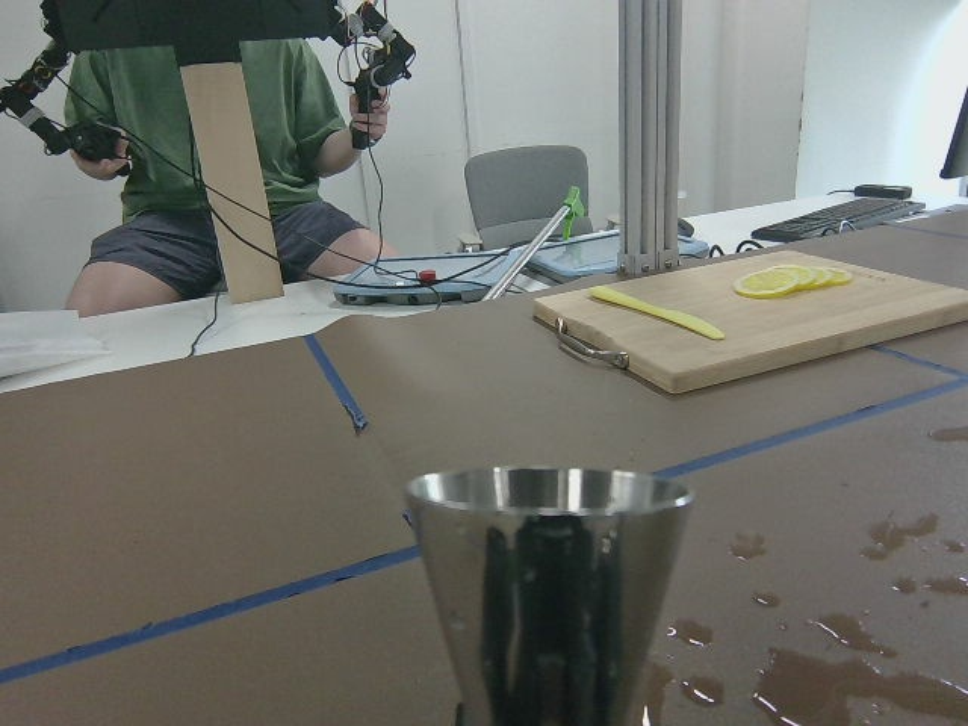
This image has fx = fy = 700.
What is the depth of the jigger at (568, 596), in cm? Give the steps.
Real span ~ 5.9 cm
Opposite edges: (434, 596), (664, 596)
Apparent span = 664 - 434 = 230 px
Depth = focal length * real span / apparent span = 700 * 5.9 / 230 = 18.0 cm
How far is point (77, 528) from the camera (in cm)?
40.5
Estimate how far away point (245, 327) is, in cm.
111.5
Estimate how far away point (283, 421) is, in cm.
51.9
